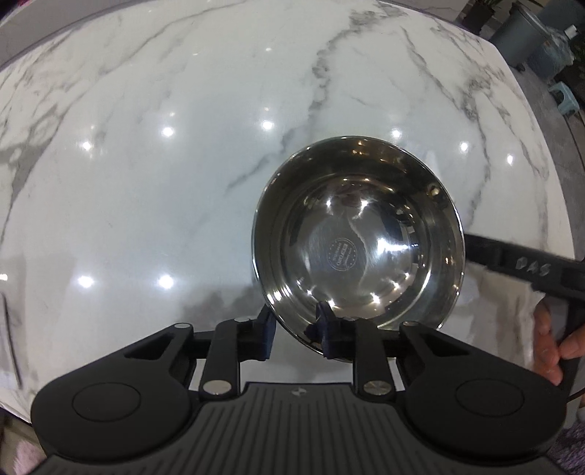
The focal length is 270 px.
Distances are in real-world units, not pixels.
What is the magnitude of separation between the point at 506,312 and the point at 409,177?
0.213 m

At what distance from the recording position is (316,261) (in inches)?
6.01

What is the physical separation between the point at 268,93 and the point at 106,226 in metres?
0.190

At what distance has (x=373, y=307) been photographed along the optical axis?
15.1cm

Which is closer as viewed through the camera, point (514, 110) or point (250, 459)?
point (250, 459)

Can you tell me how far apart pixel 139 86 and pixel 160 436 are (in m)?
0.303

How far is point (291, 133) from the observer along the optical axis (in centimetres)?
22.5

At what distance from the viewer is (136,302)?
18.4 centimetres

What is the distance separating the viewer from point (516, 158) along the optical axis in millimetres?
270

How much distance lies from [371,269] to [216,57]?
0.856ft

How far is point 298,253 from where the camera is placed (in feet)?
0.495

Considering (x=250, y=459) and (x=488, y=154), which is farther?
(x=488, y=154)

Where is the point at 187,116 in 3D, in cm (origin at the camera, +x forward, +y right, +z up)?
(21.6, -10.1, 11.8)

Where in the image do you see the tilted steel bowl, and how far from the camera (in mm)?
(358, 237), 157 mm

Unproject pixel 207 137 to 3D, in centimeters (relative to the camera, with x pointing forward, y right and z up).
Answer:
(21.5, -7.8, 9.2)

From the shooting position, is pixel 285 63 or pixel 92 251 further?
pixel 285 63

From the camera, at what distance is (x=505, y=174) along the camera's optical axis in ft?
0.850

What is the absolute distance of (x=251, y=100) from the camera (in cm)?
22.7
